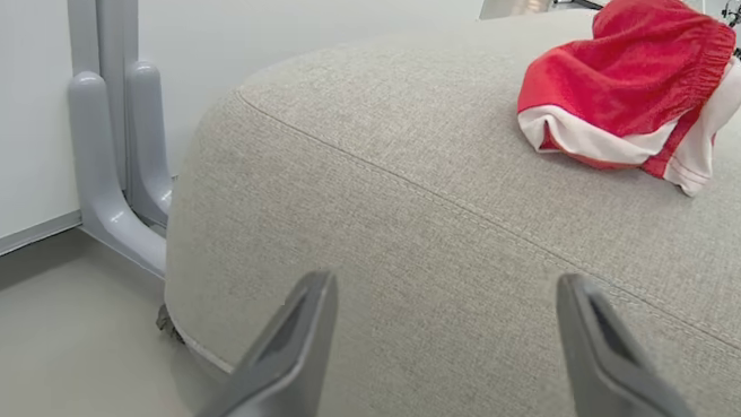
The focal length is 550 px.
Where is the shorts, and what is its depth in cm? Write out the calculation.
Pixel: (627, 86)
Edge pixels: (550, 49), (722, 126)
Size in the image = sqrt((722 - 550)^2 + (126 - 49)^2) = 188 px
True size ≈ 12.4 cm
Distance = focal length * true size / size in the image = 550 * 12.4 / 188 = 36.3 cm
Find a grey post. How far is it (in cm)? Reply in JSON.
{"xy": [102, 98], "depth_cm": 57.2}
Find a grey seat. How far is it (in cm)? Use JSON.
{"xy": [497, 244], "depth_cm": 33.2}
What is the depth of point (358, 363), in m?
0.380
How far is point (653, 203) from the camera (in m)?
0.358
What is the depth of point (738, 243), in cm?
34.7
